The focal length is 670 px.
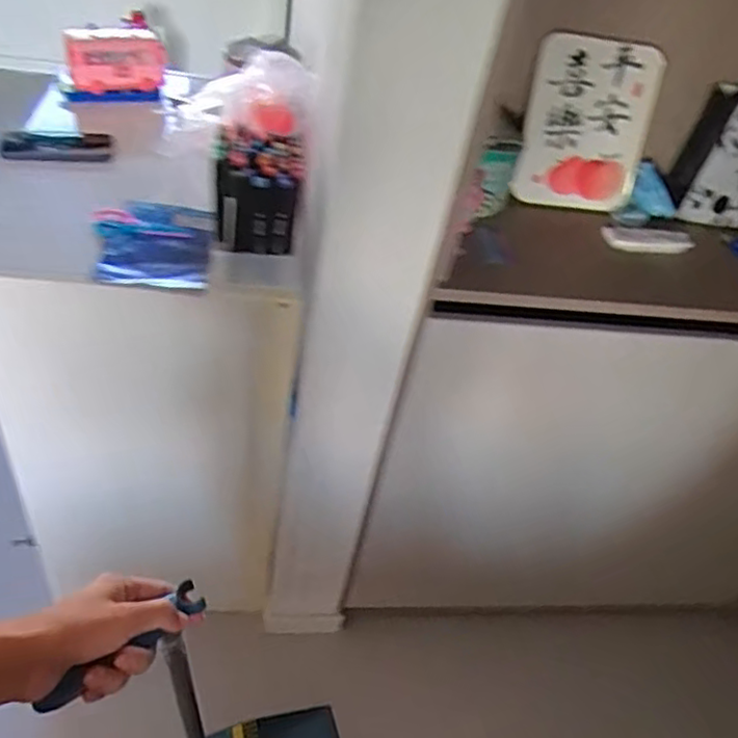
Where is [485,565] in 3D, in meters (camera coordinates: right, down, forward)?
(0.228, 0.384, 1.310)

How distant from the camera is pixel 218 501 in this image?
1174mm

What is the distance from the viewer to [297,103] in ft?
3.317

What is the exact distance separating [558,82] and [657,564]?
0.926 metres

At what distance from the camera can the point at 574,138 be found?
99.6 cm

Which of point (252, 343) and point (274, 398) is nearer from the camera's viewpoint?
point (252, 343)

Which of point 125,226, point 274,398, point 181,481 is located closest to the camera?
point 125,226

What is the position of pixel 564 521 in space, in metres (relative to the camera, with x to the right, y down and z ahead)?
(0.372, 0.289, 1.277)

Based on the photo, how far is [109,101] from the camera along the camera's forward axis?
1.199m

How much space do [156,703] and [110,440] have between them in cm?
64.8

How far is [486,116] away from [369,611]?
97.3cm

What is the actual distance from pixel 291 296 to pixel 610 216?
51.6 cm

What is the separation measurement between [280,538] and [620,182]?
32.95 inches

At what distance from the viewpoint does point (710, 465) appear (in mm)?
1183

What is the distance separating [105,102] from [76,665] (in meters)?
1.043

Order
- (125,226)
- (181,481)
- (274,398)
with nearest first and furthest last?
(125,226)
(274,398)
(181,481)

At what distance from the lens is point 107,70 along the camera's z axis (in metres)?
1.133

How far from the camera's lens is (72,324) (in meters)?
0.880

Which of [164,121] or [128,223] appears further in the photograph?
[164,121]

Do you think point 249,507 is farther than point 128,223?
Yes

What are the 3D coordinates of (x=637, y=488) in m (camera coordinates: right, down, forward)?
(0.492, 0.218, 1.230)

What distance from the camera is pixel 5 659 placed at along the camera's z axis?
412 millimetres

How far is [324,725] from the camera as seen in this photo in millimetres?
1095
